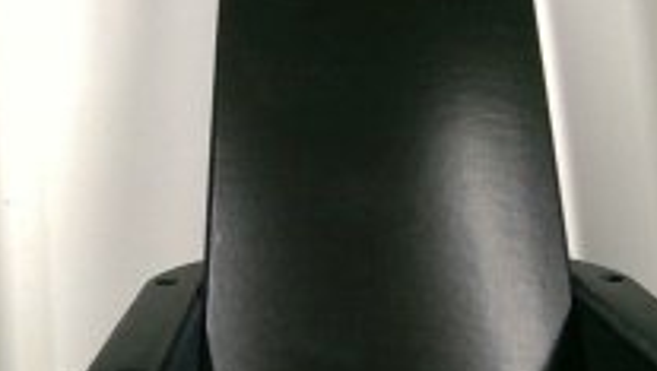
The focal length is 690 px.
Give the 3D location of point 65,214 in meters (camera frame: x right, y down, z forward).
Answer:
(-0.067, 0.008, 0.176)

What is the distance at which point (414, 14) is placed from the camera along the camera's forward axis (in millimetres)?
100

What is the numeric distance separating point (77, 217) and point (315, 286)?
111mm

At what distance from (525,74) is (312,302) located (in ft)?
0.142

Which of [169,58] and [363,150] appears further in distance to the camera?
[169,58]

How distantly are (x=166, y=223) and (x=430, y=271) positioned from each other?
108 mm

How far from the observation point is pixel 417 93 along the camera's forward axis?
3.73 inches

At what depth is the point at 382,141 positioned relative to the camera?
92 mm

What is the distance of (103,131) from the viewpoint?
18.2 centimetres

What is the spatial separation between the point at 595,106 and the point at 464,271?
0.437ft

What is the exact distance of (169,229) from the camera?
7.05 inches

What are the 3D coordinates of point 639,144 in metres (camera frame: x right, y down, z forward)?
(0.089, -0.011, 0.200)

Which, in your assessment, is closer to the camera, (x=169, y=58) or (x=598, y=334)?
(x=598, y=334)

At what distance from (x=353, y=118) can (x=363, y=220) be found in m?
0.014

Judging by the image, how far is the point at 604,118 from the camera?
20.1 cm

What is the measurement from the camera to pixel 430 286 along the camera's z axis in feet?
0.284

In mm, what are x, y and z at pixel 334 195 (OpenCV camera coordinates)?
(1, 1, 89)

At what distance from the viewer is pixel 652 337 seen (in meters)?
0.072

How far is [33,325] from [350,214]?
117mm

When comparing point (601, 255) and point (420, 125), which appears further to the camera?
point (601, 255)

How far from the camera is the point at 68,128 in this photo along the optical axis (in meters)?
0.181
